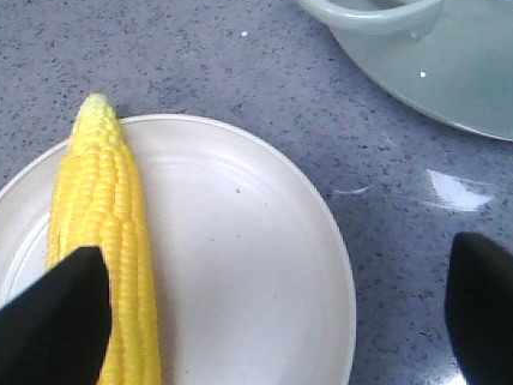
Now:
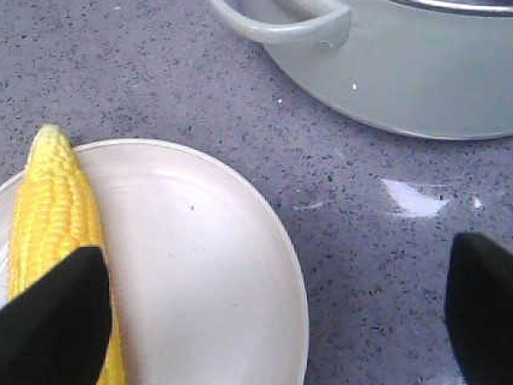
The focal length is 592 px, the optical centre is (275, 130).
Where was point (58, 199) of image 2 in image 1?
[102, 176]
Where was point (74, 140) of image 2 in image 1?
[120, 110]
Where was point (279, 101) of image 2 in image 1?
[337, 84]
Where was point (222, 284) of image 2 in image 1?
[265, 274]
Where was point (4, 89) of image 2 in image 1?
[49, 49]
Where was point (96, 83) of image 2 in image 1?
[144, 49]
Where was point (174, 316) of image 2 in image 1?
[214, 302]
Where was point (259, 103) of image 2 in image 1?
[315, 85]
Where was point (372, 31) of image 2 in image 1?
[460, 24]
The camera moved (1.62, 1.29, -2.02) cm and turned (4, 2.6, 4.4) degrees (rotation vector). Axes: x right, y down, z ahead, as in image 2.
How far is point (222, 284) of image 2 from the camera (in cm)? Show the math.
Same point in image 1: (265, 274)
Lens distortion: small
With the camera's turn undone = (265, 274) rotated by (-4, -2.6, -4.4) degrees = (251, 320)
Parallax in y = 320 − 284 = 36 px
Pixels from centre = 320 − 130 = 190 px
Depth = (focal length × move down − pixels from centre × move ahead) / parallax = (592 × 1.29 − 190 × (-2.02)) / 36 = (763.68 − (-383.8)) / 36 = 1147.48 / 36 = 31.9 cm
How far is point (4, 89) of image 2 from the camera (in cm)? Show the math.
Same point in image 1: (49, 49)
Lens distortion: small
With the camera's turn undone = (49, 49) rotated by (-4, -2.6, -4.4) degrees = (15, 108)
Parallax in y = 108 − 89 = 19 px
Pixels from centre = 108 − 130 = -22 px
Depth = (focal length × move down − pixels from centre × move ahead) / parallax = (592 × 1.29 − (-22) × (-2.02)) / 19 = (763.68 − 44.44) / 19 = 719.24 / 19 = 37.9 cm
